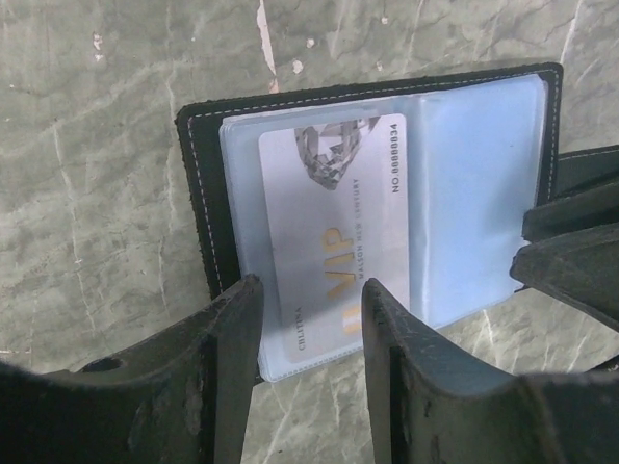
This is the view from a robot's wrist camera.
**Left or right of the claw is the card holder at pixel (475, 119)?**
I'd say right.

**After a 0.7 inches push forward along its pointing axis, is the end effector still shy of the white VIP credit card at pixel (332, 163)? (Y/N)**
Y.

